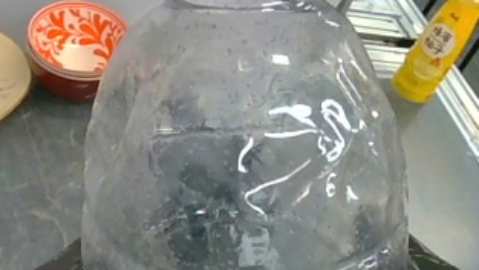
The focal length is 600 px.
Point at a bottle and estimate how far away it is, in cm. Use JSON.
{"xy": [441, 42], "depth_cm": 85.6}
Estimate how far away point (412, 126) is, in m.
0.89
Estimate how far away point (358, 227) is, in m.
0.09
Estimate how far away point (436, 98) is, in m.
0.96
